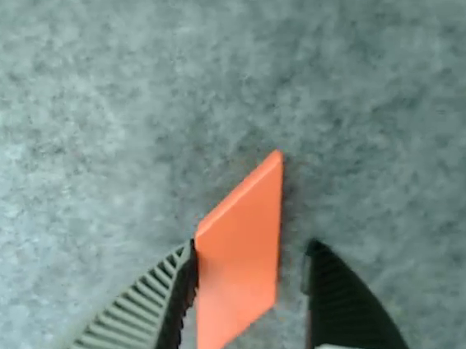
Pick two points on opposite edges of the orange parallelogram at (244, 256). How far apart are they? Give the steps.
True span ≈ 2.5 cm
Endpoints: (198, 255), (279, 258)
Apparent span = sqrt((279 - 198)^2 + (258 - 255)^2) = 81 px
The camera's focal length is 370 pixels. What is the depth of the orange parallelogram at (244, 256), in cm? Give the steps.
Depth = focal length * true span / apparent span = 370 * 2.5 / 81 = 11.4 cm
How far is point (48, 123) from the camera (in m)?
0.107
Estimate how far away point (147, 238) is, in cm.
11.8
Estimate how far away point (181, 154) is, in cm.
10.9
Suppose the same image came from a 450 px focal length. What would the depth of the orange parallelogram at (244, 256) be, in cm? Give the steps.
Depth = focal length * true span / apparent span = 450 * 2.5 / 81 = 13.9 cm
